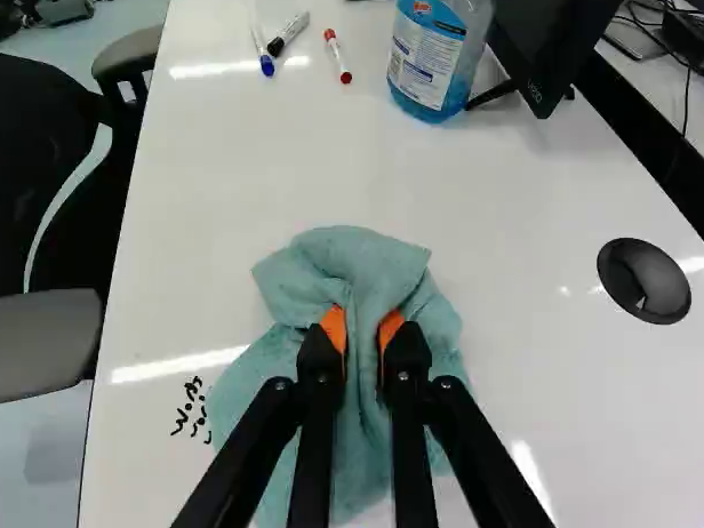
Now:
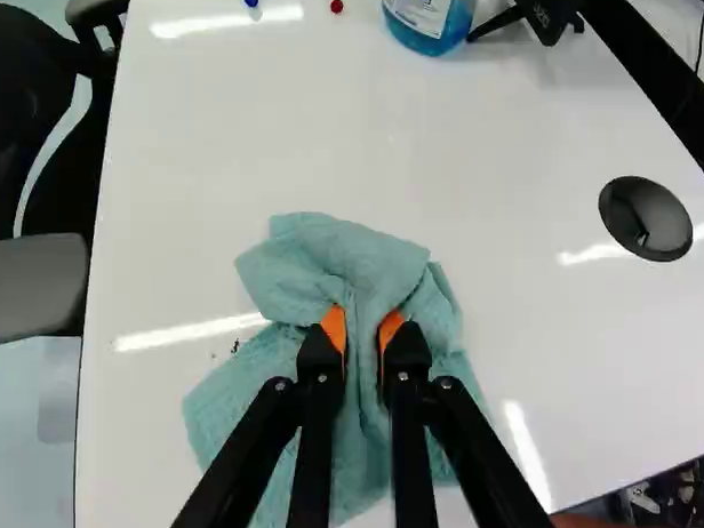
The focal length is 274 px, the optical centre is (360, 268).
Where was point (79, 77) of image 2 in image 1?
[101, 125]
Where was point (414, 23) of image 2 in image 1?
[416, 96]
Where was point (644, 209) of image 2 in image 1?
[643, 274]
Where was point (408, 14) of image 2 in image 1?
[411, 88]
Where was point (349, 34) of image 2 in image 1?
[356, 101]
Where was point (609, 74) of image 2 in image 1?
[601, 140]
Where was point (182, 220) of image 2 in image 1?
[192, 278]
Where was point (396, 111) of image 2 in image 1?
[400, 175]
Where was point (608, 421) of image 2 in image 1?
[619, 498]
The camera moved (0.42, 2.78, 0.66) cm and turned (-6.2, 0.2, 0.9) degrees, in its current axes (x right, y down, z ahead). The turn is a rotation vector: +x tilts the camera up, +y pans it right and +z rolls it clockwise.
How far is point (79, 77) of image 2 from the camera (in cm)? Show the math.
Same point in image 1: (101, 125)
Lens distortion: too large to triangulate
Depth by eye ~ 54.2 cm
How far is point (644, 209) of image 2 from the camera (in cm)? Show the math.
Same point in image 1: (643, 274)
Lens distortion: small
Without the rotation = (643, 274) rotated by (6.2, -0.2, -0.9) degrees = (642, 240)
Parallax in y = 240 - 209 = 31 px
Pixels from centre = 240 - 268 = -28 px
Depth = (focal length * move down - pixels from centre * move ahead) / parallax = (274 * 2.78 - (-28) * 0.66) / 31 = (761.72 - (-18.48)) / 31 = 780.2 / 31 = 25.2 cm
